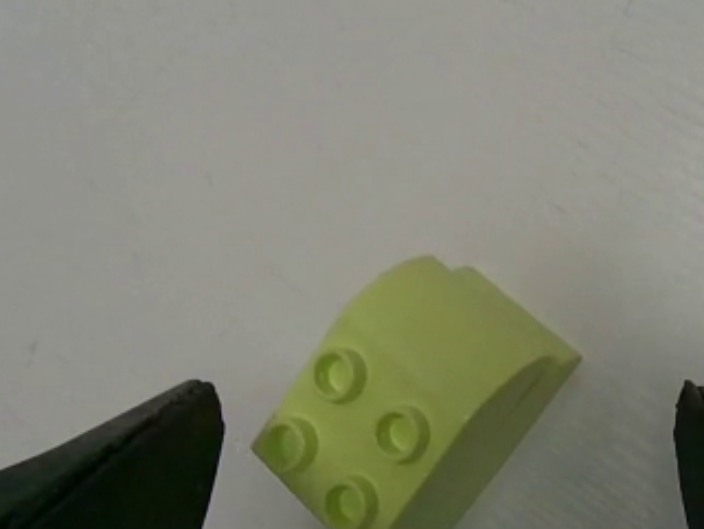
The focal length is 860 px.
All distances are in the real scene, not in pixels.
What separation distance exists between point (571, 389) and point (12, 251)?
169 millimetres

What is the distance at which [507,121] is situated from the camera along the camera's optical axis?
0.186 metres

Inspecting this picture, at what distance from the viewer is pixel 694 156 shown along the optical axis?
16.4 cm

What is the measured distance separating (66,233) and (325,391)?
12.6cm

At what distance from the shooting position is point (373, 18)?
0.207 m

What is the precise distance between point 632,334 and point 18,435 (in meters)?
0.173

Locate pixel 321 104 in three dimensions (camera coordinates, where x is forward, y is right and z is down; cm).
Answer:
(21.2, -0.7, -3.8)

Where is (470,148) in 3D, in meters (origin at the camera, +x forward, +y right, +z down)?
(0.190, 0.026, -0.026)

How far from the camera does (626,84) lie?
0.567ft

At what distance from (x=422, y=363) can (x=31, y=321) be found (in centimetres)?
14.6

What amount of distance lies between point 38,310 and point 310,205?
0.092 m

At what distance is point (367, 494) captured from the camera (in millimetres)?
146

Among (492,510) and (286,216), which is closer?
(492,510)

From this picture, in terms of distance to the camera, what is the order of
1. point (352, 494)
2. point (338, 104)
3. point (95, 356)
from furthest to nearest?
point (95, 356), point (338, 104), point (352, 494)

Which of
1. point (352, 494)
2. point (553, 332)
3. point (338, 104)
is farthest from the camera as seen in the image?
point (338, 104)

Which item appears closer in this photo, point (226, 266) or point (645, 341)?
point (645, 341)

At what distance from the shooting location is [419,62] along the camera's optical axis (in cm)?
19.9

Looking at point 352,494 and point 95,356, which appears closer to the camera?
point 352,494

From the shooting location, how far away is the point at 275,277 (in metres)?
0.212

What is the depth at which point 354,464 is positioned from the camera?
0.151 metres

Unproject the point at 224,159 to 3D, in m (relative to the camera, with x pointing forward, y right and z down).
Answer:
(0.225, -0.031, -0.026)

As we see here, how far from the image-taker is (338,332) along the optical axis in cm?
15.5

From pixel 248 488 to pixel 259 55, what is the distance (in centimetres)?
10.6
